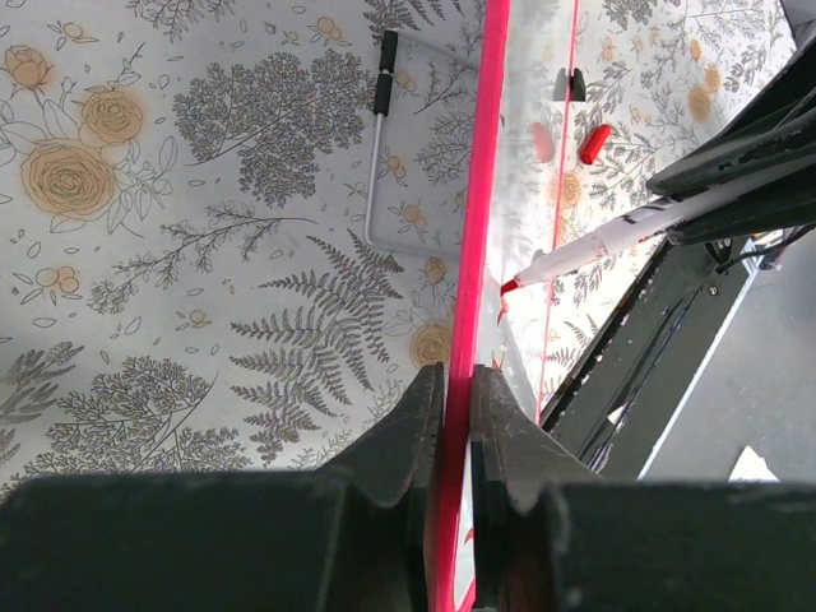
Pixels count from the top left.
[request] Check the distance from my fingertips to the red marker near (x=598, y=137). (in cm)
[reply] 39.5
